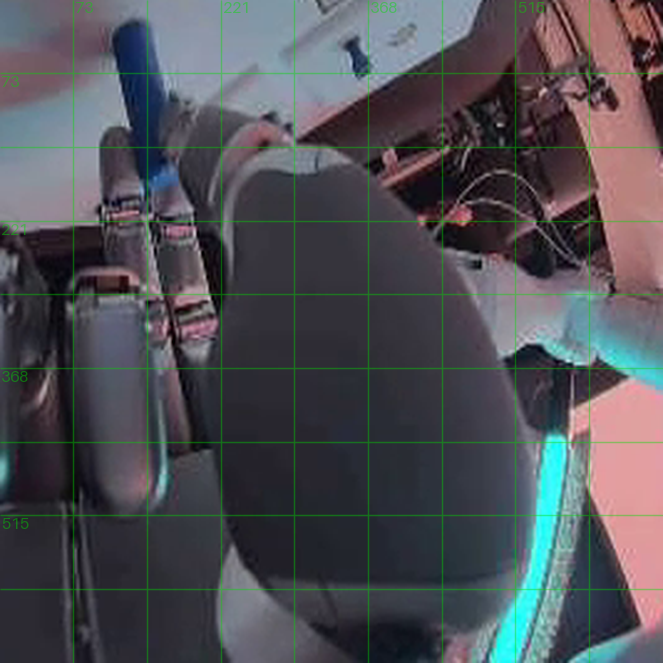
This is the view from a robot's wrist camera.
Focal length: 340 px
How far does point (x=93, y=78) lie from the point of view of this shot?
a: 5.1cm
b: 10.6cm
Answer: b
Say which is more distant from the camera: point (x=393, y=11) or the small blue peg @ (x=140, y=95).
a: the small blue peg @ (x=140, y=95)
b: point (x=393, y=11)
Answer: b
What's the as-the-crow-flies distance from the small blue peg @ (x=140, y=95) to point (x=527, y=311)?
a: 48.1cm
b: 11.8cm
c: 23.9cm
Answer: a
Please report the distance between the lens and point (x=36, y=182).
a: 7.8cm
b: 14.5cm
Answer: b
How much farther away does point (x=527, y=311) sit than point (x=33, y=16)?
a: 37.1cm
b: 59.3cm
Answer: a
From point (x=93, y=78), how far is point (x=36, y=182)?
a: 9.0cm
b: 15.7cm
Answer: a
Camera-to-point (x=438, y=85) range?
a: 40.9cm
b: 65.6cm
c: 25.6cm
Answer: a
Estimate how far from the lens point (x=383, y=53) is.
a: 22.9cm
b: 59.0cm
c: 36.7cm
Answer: a
